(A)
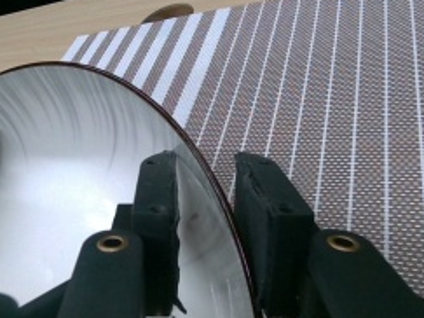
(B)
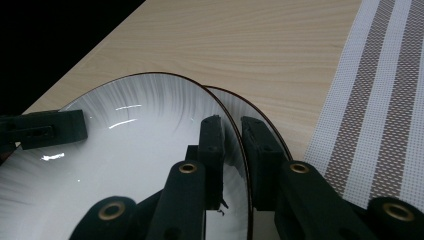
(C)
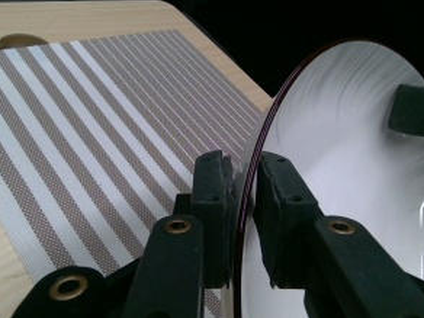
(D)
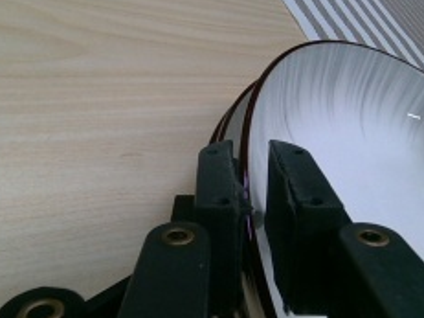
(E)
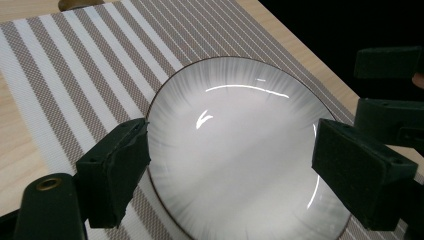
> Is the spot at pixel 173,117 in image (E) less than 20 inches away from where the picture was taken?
Yes.
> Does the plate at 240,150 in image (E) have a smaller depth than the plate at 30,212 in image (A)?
No.
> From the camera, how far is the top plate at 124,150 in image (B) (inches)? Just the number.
6.9
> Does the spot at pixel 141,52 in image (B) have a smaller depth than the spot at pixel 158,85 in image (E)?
No.
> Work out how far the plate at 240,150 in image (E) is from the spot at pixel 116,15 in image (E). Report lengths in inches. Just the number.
8.4
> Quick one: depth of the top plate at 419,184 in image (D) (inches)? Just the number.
7.4
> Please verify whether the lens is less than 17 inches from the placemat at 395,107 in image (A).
Yes.
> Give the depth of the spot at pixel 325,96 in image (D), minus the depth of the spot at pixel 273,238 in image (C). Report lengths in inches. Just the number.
3.4
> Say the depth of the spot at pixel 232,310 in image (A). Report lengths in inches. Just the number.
3.5
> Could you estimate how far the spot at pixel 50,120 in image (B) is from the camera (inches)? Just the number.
5.8
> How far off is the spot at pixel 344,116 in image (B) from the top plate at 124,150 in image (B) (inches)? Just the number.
6.5
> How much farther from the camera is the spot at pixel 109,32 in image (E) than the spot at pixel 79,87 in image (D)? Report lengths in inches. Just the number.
2.7
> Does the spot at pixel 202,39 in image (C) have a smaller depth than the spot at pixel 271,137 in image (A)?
No.
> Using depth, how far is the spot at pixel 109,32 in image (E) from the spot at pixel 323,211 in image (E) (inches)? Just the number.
11.0
